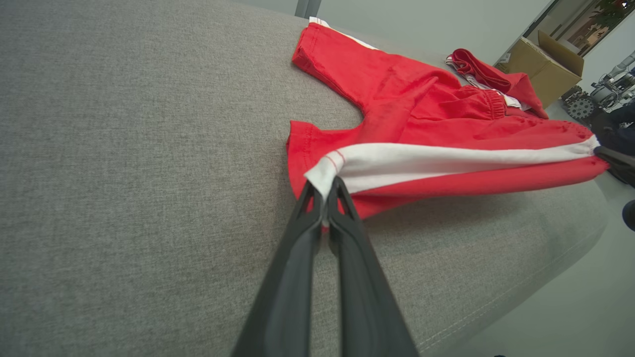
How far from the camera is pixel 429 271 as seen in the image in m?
0.175

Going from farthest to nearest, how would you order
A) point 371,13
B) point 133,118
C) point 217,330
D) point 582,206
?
point 371,13 → point 582,206 → point 133,118 → point 217,330

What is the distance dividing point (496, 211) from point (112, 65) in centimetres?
35.4

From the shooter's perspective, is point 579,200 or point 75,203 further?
point 579,200

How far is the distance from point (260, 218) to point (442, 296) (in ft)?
0.470

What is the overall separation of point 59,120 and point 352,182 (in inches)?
6.88

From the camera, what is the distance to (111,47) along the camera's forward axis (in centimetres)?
17.9

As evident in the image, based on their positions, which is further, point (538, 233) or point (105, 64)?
point (538, 233)

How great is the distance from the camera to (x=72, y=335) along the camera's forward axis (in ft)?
0.301

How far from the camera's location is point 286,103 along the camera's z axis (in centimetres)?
21.0

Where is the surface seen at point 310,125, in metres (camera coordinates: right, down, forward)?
(-0.005, -0.036, 0.191)

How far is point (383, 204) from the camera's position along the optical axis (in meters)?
0.157

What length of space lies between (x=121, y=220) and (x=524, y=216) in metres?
0.350

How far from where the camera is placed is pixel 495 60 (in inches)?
37.03

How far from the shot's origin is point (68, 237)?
106 millimetres

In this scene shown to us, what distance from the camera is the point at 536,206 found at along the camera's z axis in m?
0.271

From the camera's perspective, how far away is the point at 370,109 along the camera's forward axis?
0.235 m

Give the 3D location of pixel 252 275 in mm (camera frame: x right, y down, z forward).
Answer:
(-35, 56, 129)

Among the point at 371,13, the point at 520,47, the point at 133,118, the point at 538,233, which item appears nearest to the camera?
the point at 133,118

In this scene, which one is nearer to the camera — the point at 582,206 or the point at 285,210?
the point at 285,210

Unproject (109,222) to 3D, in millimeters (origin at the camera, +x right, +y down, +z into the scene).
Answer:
(-103, 26, 116)

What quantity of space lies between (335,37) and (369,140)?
173 mm

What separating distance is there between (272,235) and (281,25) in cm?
27.7
